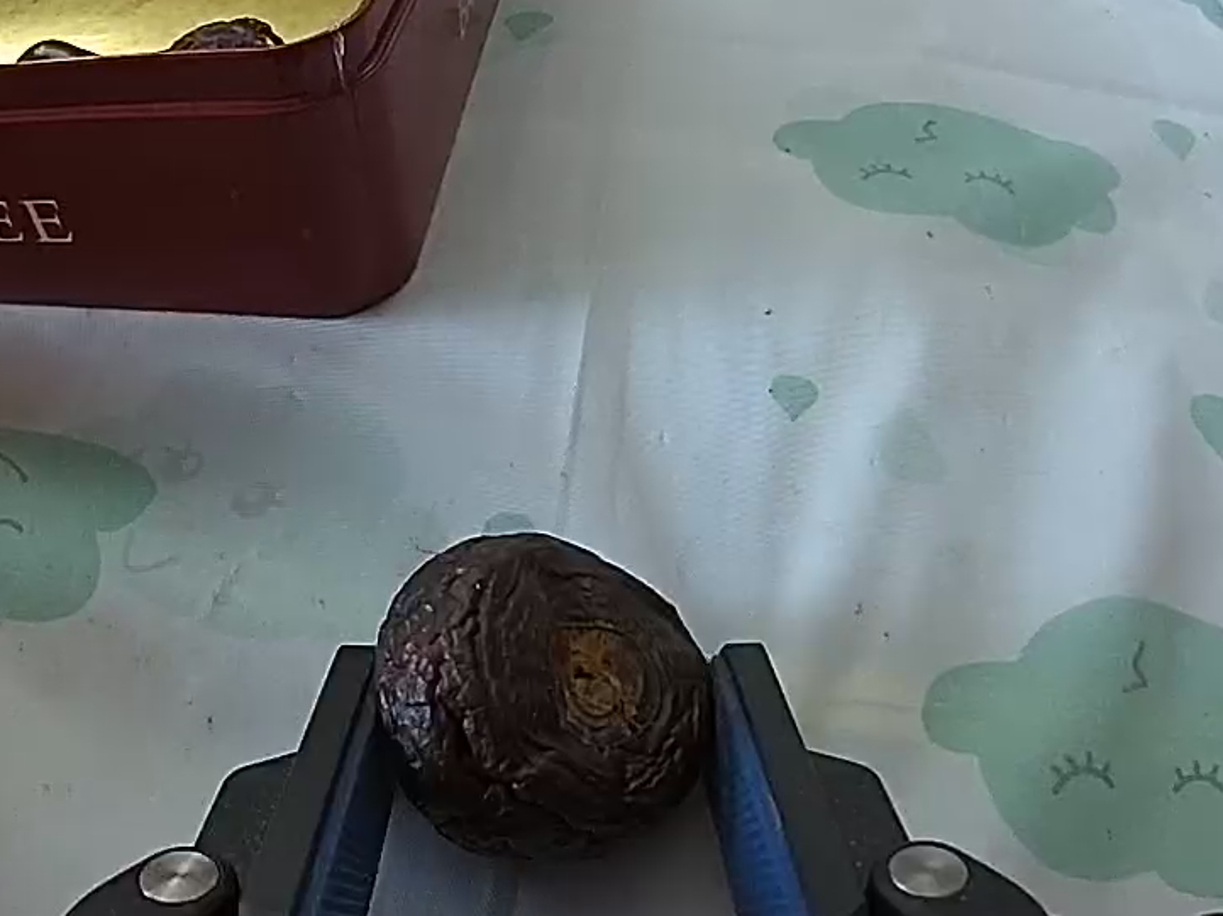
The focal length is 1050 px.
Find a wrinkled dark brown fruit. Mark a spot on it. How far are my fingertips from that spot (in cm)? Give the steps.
Where the fingertips would meet: pixel (557, 700), depth ≈ 12.9 cm
Wrinkled dark brown fruit: pixel (539, 688), depth ≈ 10.3 cm
Ahead = object depth − fingertip depth = 10.3 − 12.9 = -2.6 cm
Right of the fingertips ≈ -0.2 cm
Down from the fingertips ≈ -0.9 cm
Total distance = √(ahead² + right² + down²) = √((-2.6)² + (-0.2)² + (-0.9)²) = 2.8 cm
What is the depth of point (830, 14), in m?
0.237
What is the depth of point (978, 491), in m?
0.147
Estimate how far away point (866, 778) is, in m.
0.092
